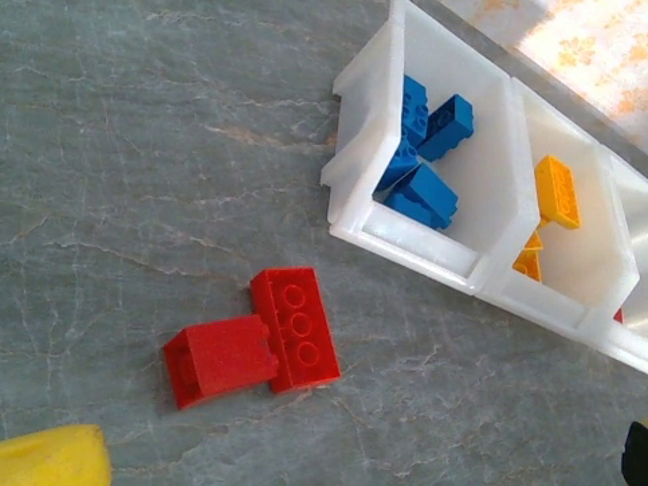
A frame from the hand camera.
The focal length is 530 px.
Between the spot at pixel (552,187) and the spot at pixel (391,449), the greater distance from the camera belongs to the spot at pixel (552,187).
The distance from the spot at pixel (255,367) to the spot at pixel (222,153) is 14.2 cm.
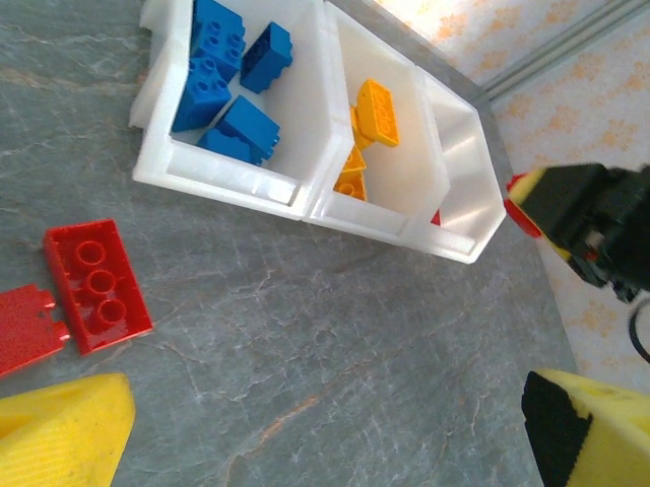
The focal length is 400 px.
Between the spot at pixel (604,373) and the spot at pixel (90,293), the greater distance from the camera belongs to the spot at pixel (604,373).
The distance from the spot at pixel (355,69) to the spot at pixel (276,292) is 22.8 cm.
